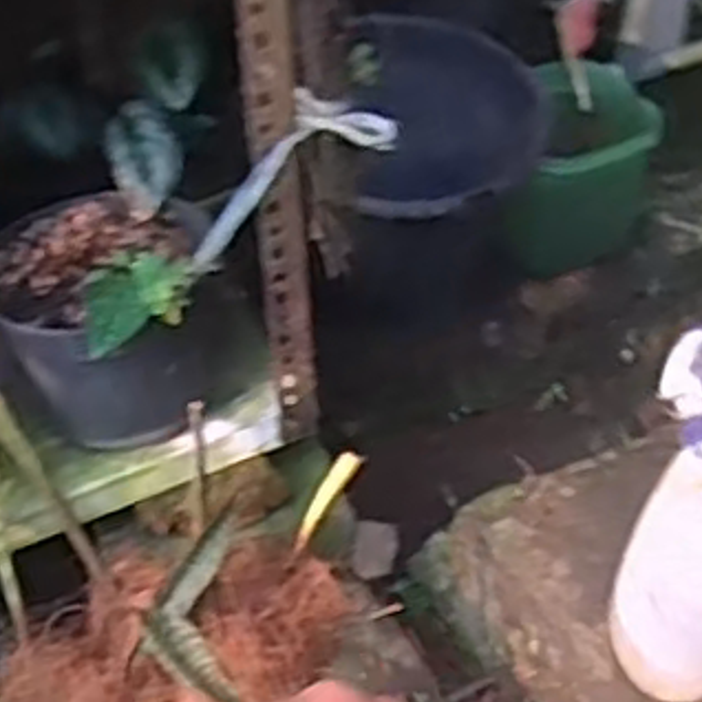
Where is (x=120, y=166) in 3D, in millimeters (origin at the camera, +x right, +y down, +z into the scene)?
(-176, -138, 954)

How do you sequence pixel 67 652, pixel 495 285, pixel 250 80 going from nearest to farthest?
pixel 250 80 → pixel 67 652 → pixel 495 285

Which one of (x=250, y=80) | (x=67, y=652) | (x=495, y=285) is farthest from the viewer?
(x=495, y=285)

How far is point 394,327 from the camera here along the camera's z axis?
125.0 centimetres

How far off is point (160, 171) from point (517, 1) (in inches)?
24.74

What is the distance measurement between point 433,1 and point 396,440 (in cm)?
47.8

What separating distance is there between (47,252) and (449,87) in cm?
47.9

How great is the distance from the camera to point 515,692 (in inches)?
40.53

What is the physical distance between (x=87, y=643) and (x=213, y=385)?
236mm

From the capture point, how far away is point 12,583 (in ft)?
2.84

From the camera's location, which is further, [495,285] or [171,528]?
[495,285]

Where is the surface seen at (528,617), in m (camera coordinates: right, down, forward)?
(0.147, 0.221, 1.015)

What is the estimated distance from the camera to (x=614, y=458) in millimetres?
1127

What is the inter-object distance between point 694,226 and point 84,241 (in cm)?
74.7

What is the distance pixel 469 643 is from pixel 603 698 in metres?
0.16

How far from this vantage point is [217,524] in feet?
2.82

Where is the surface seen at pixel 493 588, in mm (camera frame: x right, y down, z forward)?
(121, 203, 1044)

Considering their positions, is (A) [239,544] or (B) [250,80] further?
(A) [239,544]

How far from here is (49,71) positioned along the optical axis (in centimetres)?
109.3

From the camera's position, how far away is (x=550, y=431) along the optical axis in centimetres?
133.3

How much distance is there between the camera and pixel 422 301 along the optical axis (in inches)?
49.48

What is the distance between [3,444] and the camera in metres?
0.86
